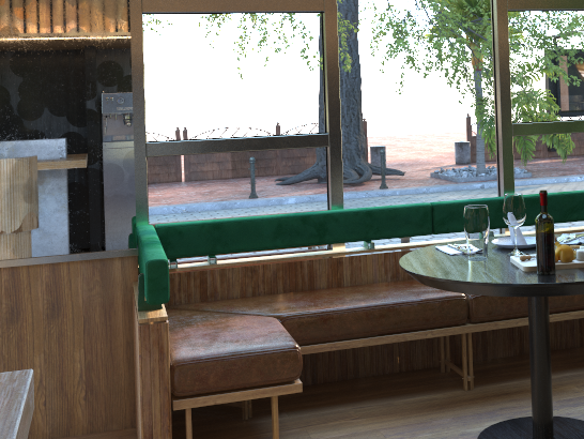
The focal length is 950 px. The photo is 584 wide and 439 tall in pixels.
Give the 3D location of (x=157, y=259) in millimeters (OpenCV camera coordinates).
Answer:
(-483, 137, 3679)

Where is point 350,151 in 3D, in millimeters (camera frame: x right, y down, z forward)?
(302, -352, 5014)

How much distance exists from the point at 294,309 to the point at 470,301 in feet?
2.70

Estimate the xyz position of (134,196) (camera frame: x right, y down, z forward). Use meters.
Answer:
(-0.69, -0.11, 4.41)

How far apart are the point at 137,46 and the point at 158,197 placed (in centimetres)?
75

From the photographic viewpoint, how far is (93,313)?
4431mm

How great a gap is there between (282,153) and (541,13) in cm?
166

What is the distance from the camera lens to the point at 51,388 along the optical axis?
4.44 metres

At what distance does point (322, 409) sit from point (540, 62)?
2205 mm

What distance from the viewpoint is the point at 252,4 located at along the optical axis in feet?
15.7

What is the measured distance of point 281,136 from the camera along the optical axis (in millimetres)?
4880

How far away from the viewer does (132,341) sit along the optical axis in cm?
448

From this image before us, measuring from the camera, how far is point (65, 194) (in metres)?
4.35

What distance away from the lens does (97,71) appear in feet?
14.1

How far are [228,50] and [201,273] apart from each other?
110 centimetres

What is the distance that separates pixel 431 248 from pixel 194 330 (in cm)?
104

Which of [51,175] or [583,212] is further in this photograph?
[583,212]

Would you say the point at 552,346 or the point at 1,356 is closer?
the point at 1,356

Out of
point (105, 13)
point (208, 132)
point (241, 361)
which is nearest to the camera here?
point (241, 361)

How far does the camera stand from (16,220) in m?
4.33

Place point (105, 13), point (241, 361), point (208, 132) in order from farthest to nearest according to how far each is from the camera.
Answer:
point (208, 132)
point (105, 13)
point (241, 361)

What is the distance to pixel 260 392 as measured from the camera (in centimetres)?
381

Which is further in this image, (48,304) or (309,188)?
(309,188)
